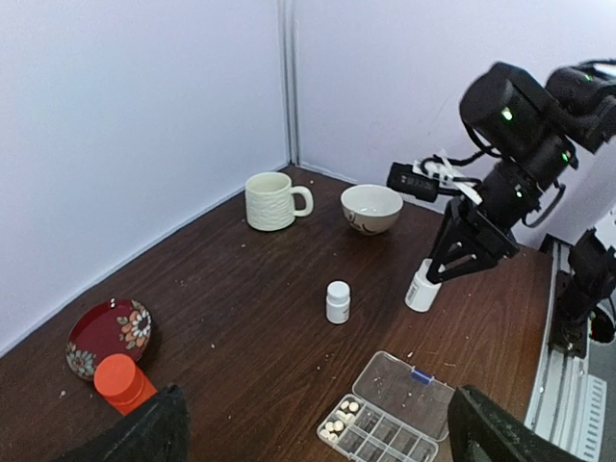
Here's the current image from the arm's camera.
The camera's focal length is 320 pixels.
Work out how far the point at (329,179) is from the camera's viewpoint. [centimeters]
80.9 centimeters
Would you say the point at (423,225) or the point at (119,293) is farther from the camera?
the point at (423,225)
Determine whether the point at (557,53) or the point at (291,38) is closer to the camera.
the point at (557,53)
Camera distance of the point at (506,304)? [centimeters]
46.6 centimeters
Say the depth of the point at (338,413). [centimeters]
33.9 centimeters
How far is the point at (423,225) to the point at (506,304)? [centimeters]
24.3 centimeters
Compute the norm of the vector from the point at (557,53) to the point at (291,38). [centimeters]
62.3 centimeters
